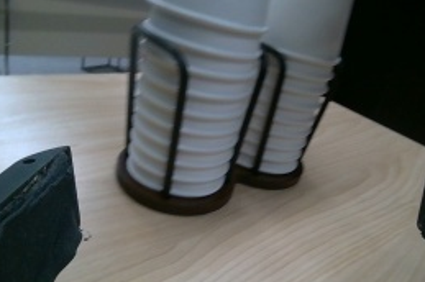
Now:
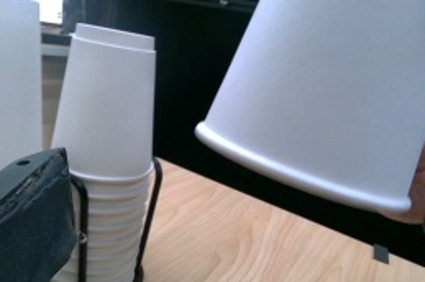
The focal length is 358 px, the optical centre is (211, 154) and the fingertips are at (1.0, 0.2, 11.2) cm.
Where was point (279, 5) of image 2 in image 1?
out of view
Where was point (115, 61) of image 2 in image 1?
out of view
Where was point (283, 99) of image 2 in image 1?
out of view
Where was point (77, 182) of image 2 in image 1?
[281, 57]
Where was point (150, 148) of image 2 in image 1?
[340, 43]
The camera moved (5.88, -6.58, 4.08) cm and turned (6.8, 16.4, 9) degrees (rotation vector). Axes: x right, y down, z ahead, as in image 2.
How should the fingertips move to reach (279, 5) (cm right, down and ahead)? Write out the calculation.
In image 1: out of view, so can't triangulate
Depth: about 12.4 cm
Right of the camera = (x - centre x) * depth / focal length = (279 - 211) * 12.4 / 358 = 2.4 cm
Down from the camera = (y - centre y) * depth / focal length = (5 - 154) * 12.4 / 358 = -5.2 cm
From the fingertips = (right, down, depth) - fingertips = (2.4, -5.2, 12.4) - (1.0, 0.2, 11.2) = (1.4, -5.4, 1.2) cm
Between the fingers? no
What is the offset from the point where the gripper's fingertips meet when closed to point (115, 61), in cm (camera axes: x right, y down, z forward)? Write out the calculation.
In image 1: out of view, so can't triangulate
Depth: about 25.4 cm
Right of the camera = (x - centre x) * depth / focal length = (115 - 211) * 25.4 / 358 = -6.8 cm
Down from the camera = (y - centre y) * depth / focal length = (61 - 154) * 25.4 / 358 = -6.6 cm
From the fingertips = (right, down, depth) - fingertips = (-6.8, -6.6, 25.4) - (1.0, 0.2, 11.2) = (-7.8, -6.8, 14.2) cm
Between the fingers? no
